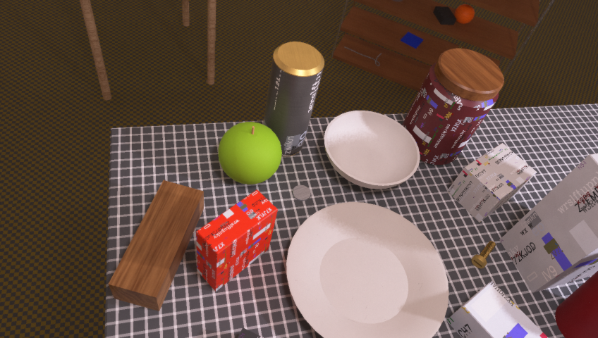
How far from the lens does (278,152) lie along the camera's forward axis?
1.581 ft

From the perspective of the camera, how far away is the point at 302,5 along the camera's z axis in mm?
2181

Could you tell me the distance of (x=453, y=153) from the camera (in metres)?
0.555

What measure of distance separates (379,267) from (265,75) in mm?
1457

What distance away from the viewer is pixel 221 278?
1.358 ft

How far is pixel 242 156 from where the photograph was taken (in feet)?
1.517

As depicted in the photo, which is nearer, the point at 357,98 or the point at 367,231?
the point at 367,231

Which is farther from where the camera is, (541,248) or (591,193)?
(541,248)

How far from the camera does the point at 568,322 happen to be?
1.465 feet

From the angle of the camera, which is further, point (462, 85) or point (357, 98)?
point (357, 98)

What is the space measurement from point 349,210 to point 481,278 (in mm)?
160

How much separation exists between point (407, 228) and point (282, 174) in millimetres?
155

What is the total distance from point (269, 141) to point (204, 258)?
0.468 ft

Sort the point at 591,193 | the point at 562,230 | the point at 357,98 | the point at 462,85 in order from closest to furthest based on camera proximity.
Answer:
the point at 591,193
the point at 562,230
the point at 462,85
the point at 357,98

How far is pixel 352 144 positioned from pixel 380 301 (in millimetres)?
206

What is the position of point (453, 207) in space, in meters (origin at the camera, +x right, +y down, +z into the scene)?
(0.186, 0.046, 0.538)

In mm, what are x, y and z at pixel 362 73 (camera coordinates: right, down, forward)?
(276, -413, 1935)

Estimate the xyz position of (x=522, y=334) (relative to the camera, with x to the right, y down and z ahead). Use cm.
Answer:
(20.5, 15.2, 40.9)

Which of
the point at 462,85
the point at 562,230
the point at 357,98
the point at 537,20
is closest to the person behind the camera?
the point at 562,230

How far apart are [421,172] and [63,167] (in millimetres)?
1225

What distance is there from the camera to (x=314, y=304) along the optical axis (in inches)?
16.60

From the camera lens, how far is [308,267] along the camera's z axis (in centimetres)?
44.7

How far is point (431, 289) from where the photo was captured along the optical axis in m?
0.450
